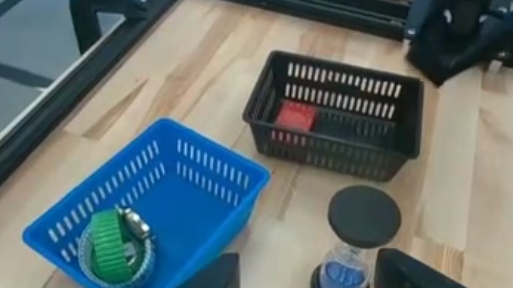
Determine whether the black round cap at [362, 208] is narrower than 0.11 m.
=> Yes.
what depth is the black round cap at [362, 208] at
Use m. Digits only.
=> 0.304
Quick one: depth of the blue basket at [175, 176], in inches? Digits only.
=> 17.1
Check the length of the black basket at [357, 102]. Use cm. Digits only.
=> 15.8
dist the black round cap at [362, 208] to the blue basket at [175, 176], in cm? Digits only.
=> 19.5
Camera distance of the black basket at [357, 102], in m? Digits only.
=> 0.496
